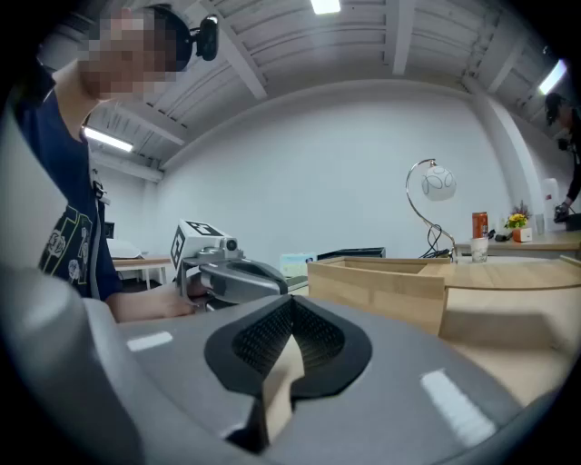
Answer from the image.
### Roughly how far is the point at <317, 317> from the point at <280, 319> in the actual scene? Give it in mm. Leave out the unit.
28

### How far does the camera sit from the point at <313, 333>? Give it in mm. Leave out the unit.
78

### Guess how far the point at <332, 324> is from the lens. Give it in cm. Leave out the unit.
6.4

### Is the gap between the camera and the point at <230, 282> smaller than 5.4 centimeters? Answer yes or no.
No

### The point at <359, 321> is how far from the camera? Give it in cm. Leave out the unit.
6.5

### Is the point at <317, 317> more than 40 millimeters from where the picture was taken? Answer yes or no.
Yes

